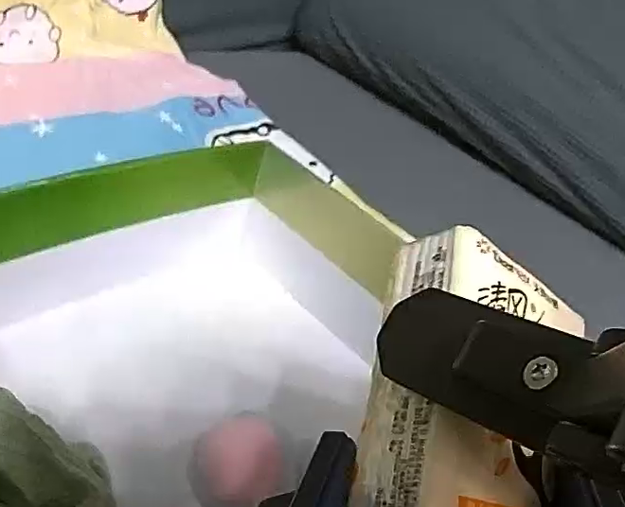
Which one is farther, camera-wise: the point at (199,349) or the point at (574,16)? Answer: point at (574,16)
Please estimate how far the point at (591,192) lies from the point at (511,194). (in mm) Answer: 82
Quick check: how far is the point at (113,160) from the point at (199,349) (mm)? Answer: 172
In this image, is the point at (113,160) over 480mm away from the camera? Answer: No.
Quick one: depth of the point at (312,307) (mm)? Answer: 305
